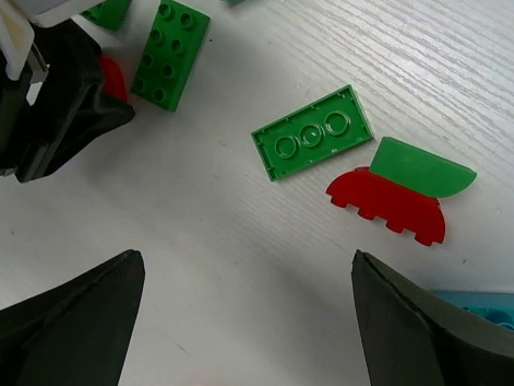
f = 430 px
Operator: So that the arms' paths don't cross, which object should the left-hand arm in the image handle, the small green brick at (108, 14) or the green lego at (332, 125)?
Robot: The small green brick.
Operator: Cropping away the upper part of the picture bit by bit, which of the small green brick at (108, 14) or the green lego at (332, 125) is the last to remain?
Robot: The green lego.
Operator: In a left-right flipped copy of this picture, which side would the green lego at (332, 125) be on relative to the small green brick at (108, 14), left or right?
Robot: Left.
